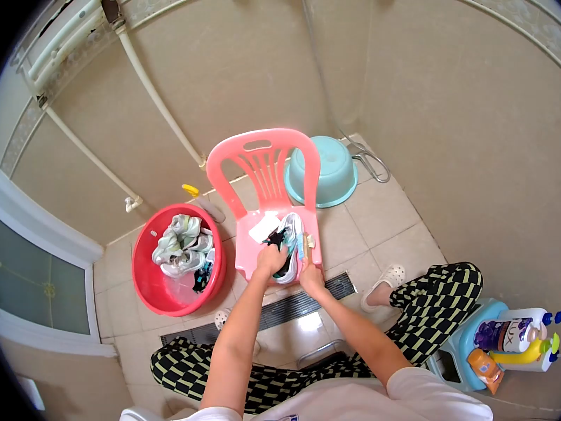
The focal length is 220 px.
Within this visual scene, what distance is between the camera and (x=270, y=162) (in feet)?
1.911

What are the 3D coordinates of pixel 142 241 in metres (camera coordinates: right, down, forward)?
(-0.741, 0.161, 0.973)

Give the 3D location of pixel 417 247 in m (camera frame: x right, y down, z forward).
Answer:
(0.623, 0.170, 0.838)

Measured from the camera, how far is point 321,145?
0.944 meters

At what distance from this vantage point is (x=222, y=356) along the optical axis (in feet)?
0.993

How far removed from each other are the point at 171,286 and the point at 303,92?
3.694 feet

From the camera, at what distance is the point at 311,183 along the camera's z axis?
2.053ft

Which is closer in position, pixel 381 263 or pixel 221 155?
pixel 221 155

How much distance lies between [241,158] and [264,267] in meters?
0.290

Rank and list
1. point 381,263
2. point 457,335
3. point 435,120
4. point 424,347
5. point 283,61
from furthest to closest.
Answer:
point 381,263 > point 283,61 > point 435,120 > point 457,335 > point 424,347

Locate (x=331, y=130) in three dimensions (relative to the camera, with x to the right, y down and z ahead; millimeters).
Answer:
(270, -433, 1093)

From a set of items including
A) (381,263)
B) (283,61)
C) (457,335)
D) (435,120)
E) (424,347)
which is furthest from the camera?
(381,263)

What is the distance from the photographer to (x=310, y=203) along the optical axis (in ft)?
2.258

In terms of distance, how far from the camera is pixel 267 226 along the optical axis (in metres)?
0.724

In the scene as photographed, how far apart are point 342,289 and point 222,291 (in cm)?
53.8

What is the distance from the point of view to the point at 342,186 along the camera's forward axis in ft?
3.153

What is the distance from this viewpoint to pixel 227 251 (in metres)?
0.996

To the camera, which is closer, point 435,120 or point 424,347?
point 424,347

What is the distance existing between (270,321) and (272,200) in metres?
0.520

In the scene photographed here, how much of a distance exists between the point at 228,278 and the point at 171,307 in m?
0.363

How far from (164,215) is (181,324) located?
0.539 meters

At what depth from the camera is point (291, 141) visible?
0.520 meters

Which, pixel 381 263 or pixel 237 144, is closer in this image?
pixel 237 144
